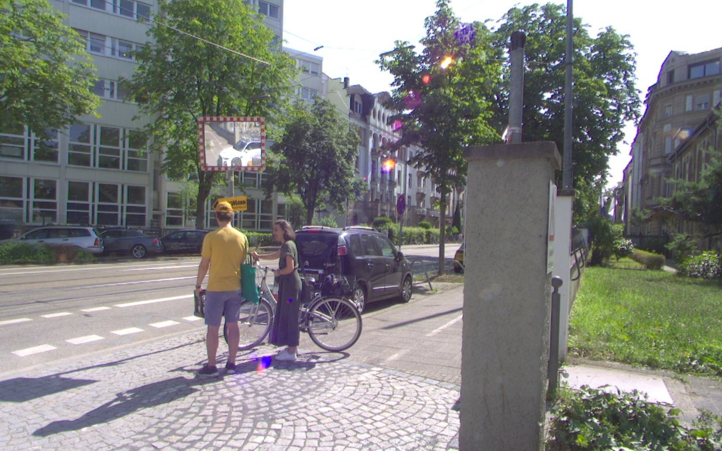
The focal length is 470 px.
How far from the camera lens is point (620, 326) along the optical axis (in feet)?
23.9

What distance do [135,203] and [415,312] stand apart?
2817 centimetres

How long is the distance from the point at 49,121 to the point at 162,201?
2019 centimetres

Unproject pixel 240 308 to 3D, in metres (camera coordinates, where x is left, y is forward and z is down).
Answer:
(1.32, 5.05, 0.87)

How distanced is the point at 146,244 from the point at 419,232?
45798 mm

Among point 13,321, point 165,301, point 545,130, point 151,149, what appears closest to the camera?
point 13,321

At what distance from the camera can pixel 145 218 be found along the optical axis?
32.2 metres

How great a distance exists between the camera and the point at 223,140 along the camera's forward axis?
6.50 meters

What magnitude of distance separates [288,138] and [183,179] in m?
8.86

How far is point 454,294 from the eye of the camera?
12488 mm

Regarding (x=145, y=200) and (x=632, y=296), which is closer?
(x=632, y=296)

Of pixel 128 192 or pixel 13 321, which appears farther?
pixel 128 192

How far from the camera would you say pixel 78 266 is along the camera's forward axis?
16711mm

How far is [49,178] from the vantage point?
28.5 metres

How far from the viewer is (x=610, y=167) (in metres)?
30.0

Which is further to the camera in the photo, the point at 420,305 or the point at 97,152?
the point at 97,152

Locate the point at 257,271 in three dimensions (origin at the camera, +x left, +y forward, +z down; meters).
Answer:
(1.11, 4.94, 0.47)

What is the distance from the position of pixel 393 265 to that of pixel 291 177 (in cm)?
2765

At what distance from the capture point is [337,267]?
28.0 feet

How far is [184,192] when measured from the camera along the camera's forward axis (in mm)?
37666

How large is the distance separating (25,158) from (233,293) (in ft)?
100.0

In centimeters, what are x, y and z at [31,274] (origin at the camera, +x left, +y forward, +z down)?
(964, 1305, 137)

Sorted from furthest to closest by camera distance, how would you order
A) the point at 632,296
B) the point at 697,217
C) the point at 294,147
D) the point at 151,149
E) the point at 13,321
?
the point at 294,147 > the point at 151,149 > the point at 697,217 > the point at 632,296 > the point at 13,321
